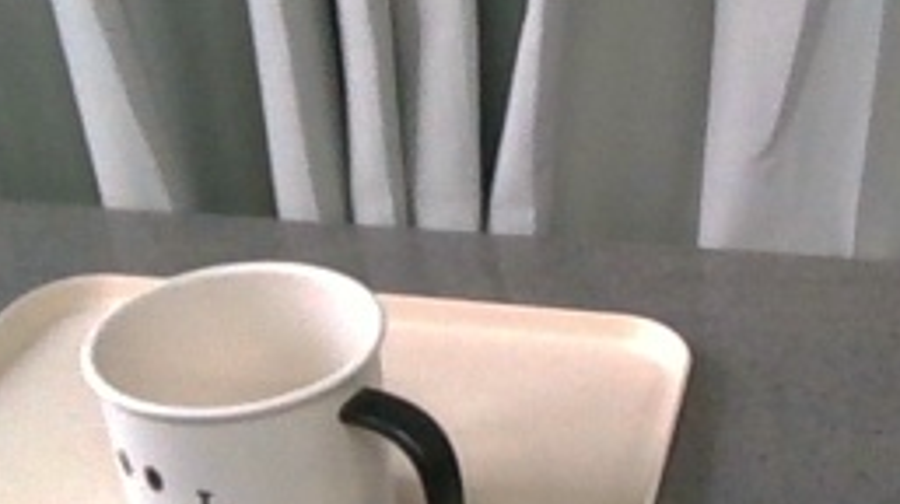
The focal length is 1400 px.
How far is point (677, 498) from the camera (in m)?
0.519
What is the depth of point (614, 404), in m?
0.573
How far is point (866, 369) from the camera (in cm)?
59.9
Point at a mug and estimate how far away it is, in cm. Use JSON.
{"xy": [236, 432], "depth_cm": 41.9}
